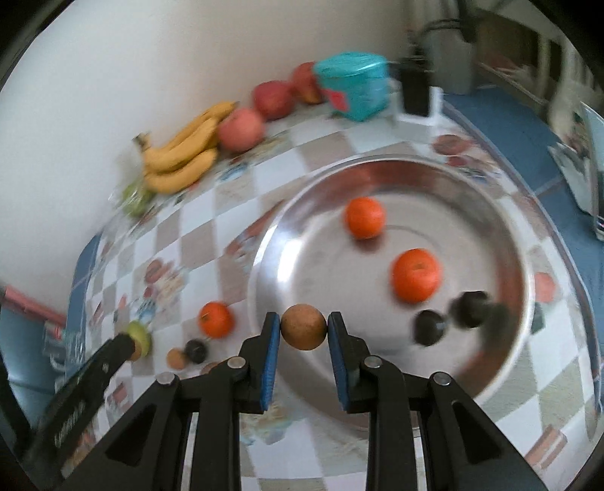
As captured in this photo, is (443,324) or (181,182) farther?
(181,182)

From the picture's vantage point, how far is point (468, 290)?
15.3 cm

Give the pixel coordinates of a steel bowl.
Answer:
(502,211)

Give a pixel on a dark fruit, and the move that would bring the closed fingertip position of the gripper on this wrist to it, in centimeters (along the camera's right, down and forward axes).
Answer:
(196,351), offset (-10.6, 5.6, 7.5)

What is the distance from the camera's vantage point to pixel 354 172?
206 millimetres

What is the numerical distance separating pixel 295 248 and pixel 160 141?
419mm

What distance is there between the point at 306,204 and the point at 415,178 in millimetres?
109

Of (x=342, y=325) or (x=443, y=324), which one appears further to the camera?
(x=443, y=324)

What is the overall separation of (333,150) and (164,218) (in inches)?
11.52

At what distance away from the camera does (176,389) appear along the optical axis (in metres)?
0.062

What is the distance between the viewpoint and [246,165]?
312mm

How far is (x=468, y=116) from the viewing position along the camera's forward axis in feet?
0.709

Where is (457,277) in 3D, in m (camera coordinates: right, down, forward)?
(0.131, 0.015, 0.161)

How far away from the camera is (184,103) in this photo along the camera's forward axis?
0.337m

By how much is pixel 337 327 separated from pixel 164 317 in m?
0.256

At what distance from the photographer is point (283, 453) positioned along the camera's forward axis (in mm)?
150

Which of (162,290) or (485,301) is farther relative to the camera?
(162,290)

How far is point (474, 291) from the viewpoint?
13.7 centimetres

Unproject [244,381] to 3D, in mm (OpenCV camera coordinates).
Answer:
(-20, 44, 74)
